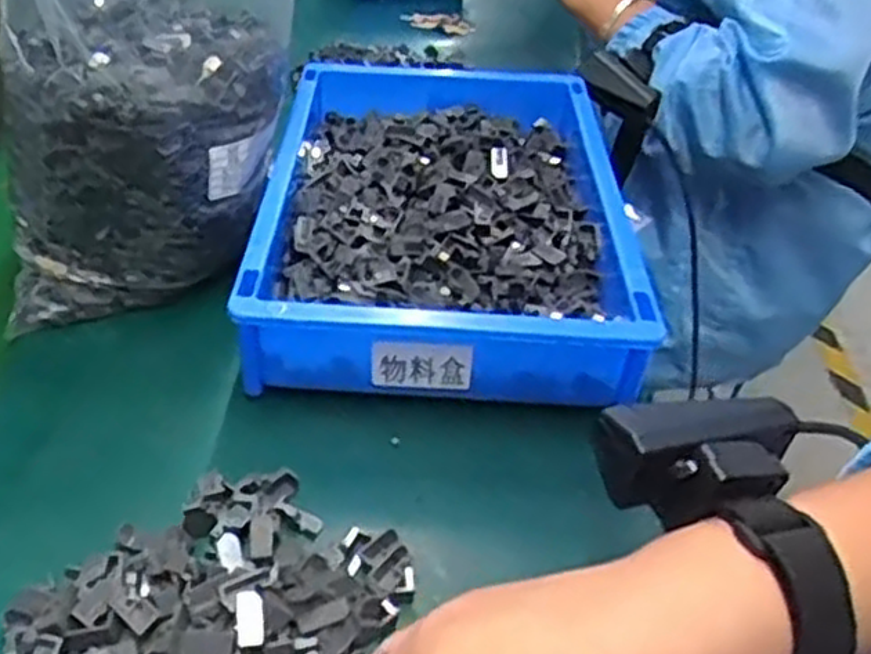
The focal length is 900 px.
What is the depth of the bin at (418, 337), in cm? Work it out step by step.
Edges: (226, 307), (658, 307)
Physical span ~ 27.3 cm
Apparent span = 658 - 226 = 432 px
Distance = focal length * physical span / apparent span = 900 * 27.3 / 432 = 56.9 cm
